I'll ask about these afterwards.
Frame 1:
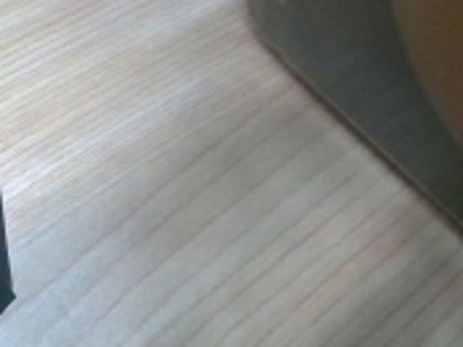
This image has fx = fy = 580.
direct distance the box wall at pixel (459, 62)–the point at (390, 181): 4.6 centimetres
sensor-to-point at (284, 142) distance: 16.2 centimetres
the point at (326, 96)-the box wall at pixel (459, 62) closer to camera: the box wall at pixel (459, 62)
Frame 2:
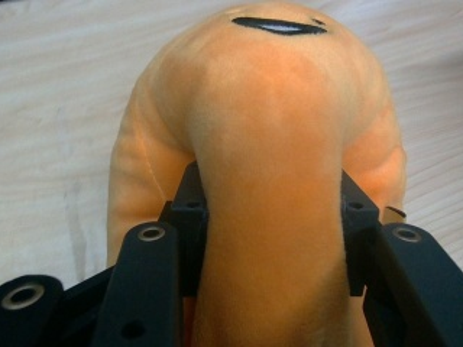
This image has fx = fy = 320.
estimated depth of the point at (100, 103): 27.3 centimetres
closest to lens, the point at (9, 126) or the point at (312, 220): the point at (312, 220)
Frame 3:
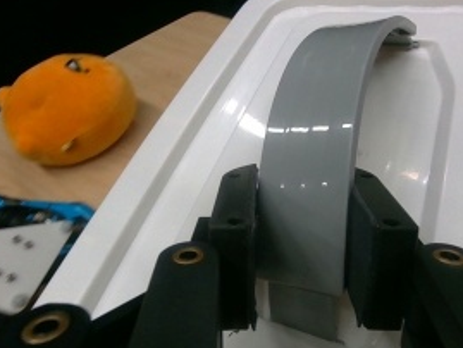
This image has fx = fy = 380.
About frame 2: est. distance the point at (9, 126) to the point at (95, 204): 11.6 centimetres
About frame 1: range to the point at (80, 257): 14.3 centimetres
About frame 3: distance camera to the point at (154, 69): 60.7 centimetres
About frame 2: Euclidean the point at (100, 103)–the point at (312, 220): 25.1 centimetres
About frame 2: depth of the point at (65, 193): 22.7 centimetres
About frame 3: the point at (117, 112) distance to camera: 43.8 centimetres
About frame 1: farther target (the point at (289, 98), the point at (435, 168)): the point at (289, 98)
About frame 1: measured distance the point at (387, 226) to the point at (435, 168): 2.0 centimetres
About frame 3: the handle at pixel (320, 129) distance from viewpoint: 9.2 centimetres
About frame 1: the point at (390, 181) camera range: 15.8 centimetres
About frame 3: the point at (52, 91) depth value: 40.8 centimetres
